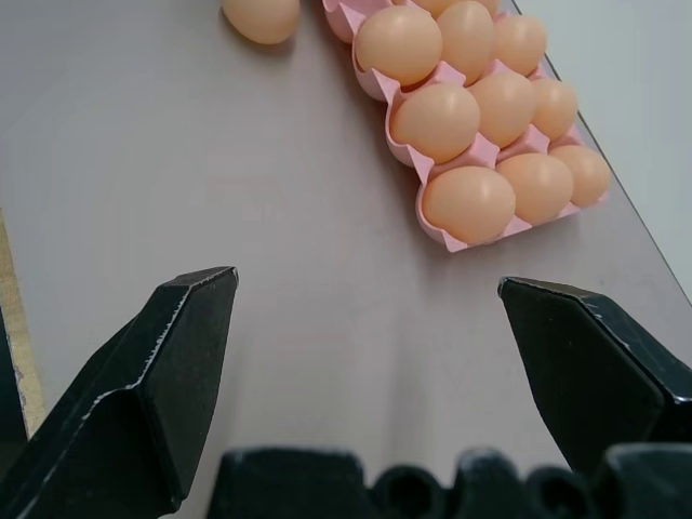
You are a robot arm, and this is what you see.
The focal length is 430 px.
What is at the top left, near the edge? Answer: It is a single egg lying on the table.
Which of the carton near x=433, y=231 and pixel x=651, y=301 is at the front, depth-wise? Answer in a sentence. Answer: Between the carton near x=433, y=231 and pixel x=651, y=301, the lens is nearest to the carton near x=433, y=231.
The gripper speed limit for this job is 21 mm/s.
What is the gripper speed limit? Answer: The gripper speed limit is 21 mm/s.
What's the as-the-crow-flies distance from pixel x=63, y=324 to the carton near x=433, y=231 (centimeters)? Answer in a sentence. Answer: The distance separating pixel x=63, y=324 and the carton near x=433, y=231 is roughly 16.2 centimetres.
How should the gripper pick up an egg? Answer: Close the jaws slowly and with light force so the shell doesn't crack.
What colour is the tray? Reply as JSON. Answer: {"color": "pink"}
